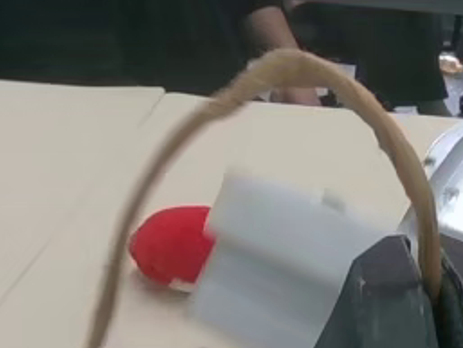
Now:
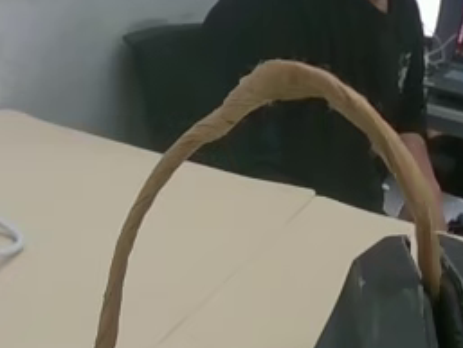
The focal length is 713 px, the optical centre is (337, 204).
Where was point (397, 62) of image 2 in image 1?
out of view
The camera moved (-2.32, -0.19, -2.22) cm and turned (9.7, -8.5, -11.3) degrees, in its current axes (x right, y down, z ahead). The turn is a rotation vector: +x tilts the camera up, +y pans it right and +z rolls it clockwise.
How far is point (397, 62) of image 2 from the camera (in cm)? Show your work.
In image 1: out of view, so can't triangulate
Depth ≈ 100.4 cm
